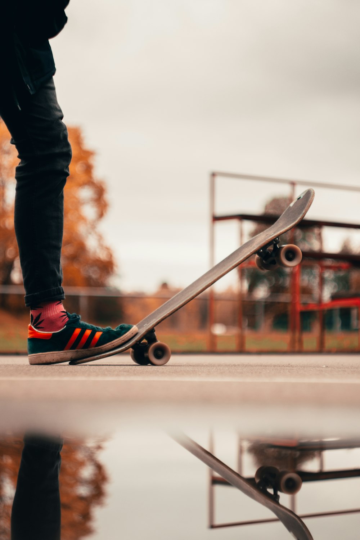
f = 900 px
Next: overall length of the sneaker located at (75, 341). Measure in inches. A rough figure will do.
Best guess, 11 in.
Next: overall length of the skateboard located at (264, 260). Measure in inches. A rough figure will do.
Best guess, 31 in.
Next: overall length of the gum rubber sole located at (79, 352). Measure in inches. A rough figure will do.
Best guess, 11 in.
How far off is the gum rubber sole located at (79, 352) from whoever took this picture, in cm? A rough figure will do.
Its depth is about 231 cm.
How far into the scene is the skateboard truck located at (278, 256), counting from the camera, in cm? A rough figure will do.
Roughly 246 cm from the viewpoint.
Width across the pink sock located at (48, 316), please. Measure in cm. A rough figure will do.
Probably around 9 cm.
